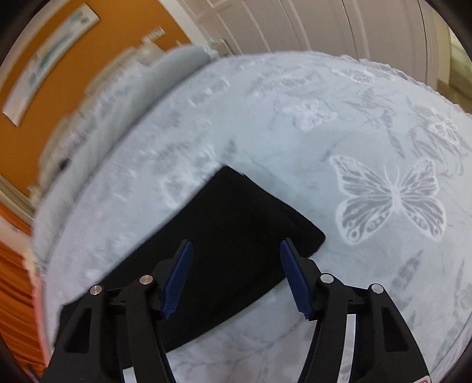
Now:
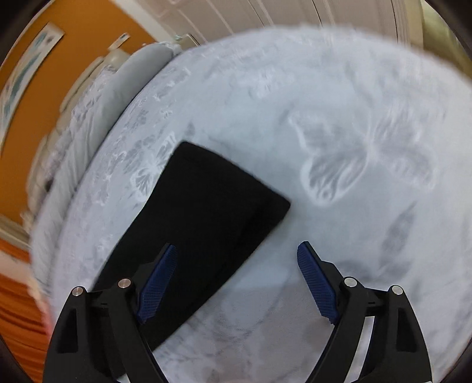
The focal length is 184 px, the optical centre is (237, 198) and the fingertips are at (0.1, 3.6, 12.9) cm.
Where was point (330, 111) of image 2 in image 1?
[366, 157]
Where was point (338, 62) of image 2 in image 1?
[377, 104]
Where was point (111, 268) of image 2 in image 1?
[131, 267]
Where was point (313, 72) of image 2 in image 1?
[354, 112]
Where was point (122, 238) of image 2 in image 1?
[147, 241]
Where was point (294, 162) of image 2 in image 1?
[331, 202]
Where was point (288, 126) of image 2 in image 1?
[329, 165]
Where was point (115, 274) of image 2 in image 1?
[135, 273]
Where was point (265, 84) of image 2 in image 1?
[309, 116]
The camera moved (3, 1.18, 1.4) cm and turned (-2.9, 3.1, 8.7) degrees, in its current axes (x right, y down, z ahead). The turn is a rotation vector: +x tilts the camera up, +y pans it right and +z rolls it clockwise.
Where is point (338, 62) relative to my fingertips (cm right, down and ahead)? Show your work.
In image 1: (377, 104)
Lens distortion: too large to triangulate
Depth by eye ≈ 15.4 cm
Right of the camera ≈ 12.6 cm
Down from the camera ≈ -17.0 cm
Offset = (right, down, depth) − fingertips = (12.6, -17.0, 15.4) − (0.1, 3.6, 12.9) = (12.5, -20.6, 2.5) cm
Would the fingertips close on that exact spot? no
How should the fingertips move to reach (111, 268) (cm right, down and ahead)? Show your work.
In image 1: (131, 267)
Lens distortion: too large to triangulate
Depth by eye ≈ 20.5 cm
Right of the camera ≈ -18.1 cm
Down from the camera ≈ 10.1 cm
Offset = (right, down, depth) − fingertips = (-18.1, 10.1, 20.5) − (0.1, 3.6, 12.9) = (-18.2, 6.5, 7.6) cm
Would the fingertips close on that exact spot? no
